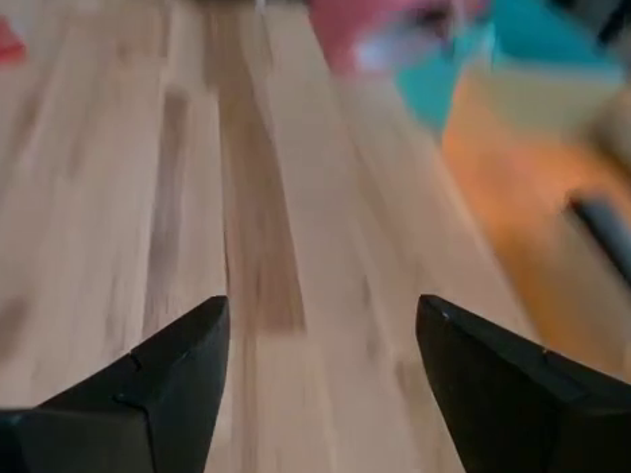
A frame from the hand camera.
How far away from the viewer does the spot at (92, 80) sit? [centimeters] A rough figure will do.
I'd say 34 cm.

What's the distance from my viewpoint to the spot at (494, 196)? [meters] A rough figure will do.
Looks like 0.36 m.

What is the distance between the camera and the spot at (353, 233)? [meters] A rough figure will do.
I'd estimate 0.30 m.

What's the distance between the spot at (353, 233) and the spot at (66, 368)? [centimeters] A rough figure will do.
Somewhere around 19 cm.

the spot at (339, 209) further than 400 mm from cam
No

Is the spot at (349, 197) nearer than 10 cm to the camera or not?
No

